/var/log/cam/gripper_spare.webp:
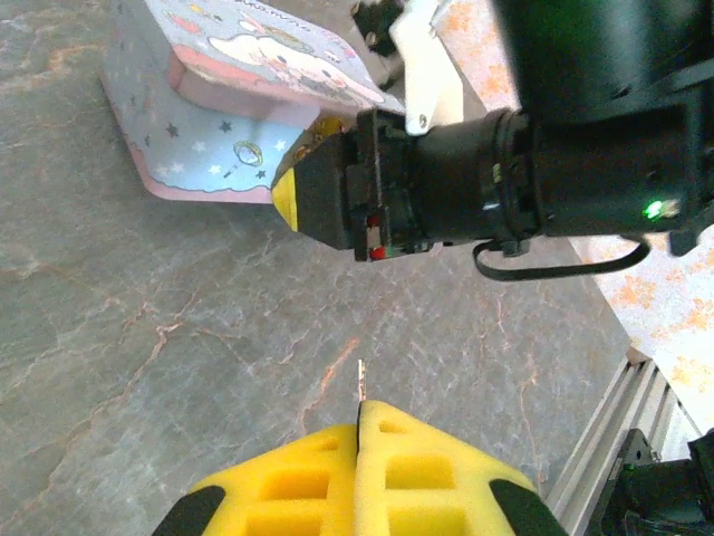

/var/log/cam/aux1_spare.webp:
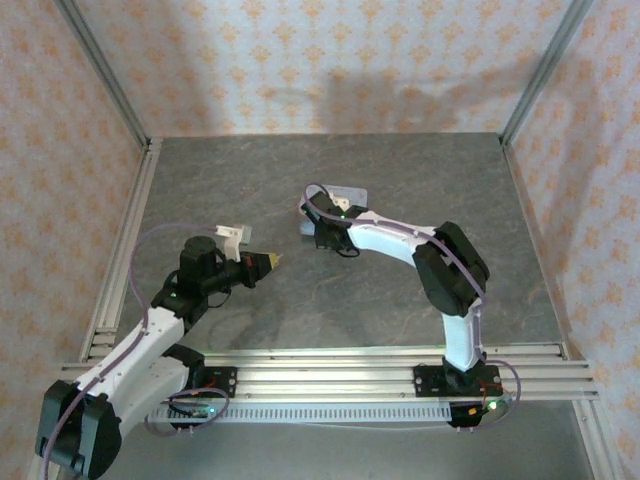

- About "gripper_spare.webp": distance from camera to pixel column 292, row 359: 276 millimeters
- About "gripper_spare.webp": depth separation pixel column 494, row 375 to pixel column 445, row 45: 414 millimeters
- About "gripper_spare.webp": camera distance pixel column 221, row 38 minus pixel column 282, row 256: -90 millimeters
